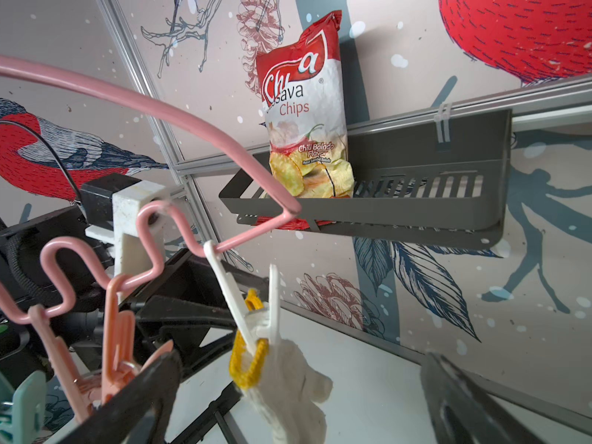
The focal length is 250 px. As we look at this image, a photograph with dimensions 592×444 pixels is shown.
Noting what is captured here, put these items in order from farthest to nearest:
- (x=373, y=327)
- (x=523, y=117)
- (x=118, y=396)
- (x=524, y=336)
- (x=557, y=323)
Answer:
1. (x=373, y=327)
2. (x=524, y=336)
3. (x=557, y=323)
4. (x=523, y=117)
5. (x=118, y=396)

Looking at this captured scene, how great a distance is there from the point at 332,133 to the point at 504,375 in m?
0.482

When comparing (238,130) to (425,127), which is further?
(238,130)

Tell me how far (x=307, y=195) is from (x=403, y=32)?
0.236m

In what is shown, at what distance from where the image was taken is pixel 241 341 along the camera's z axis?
0.141 m

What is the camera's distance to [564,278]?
0.335 m

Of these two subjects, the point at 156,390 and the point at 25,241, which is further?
the point at 25,241

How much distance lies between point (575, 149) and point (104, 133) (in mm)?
926

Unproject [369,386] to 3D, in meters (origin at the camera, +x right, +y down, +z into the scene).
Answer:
(0.138, 0.287, 0.469)

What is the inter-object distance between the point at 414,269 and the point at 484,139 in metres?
0.266

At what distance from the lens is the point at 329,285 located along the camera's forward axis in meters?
0.638

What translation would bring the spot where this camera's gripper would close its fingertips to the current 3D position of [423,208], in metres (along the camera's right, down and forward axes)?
(0.114, -0.061, 0.128)

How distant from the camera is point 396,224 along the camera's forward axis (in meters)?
0.255

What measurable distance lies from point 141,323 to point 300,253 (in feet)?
1.665

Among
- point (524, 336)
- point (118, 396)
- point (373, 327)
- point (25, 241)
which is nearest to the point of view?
point (118, 396)

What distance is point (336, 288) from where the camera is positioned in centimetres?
62.4

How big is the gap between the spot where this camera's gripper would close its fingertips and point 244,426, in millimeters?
494

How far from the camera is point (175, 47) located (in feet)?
1.953

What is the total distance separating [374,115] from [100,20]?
75.3 cm

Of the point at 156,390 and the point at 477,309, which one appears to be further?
the point at 477,309

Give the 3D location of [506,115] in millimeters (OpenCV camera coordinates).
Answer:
(208, -97, 242)

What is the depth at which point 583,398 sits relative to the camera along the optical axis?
14.49 inches

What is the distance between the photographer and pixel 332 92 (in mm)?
306

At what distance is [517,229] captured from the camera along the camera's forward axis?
0.347 meters

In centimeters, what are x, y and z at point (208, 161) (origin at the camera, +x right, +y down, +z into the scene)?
(-22.4, -14.6, 64.1)

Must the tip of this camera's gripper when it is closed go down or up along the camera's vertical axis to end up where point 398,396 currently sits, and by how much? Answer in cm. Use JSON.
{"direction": "down", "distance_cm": 23.6}

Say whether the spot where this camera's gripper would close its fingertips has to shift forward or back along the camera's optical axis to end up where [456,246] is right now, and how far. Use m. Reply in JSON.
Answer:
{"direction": "forward", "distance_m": 0.140}
